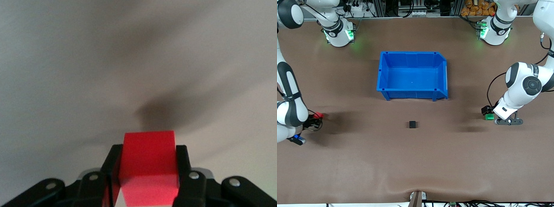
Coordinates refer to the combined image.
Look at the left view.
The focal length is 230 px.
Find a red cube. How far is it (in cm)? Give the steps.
Position in the image: (149, 168)
Opposite edges: (119, 170), (177, 167)
Size in pixels = √((177 − 119)² + (170 − 167)²) = 58 px
True size ≈ 3.3 cm
Depth = focal length × true size / size in pixels = 230 × 3.3 / 58 = 13.1 cm
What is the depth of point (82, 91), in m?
0.15
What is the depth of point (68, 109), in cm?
16.1
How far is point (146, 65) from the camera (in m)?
0.15
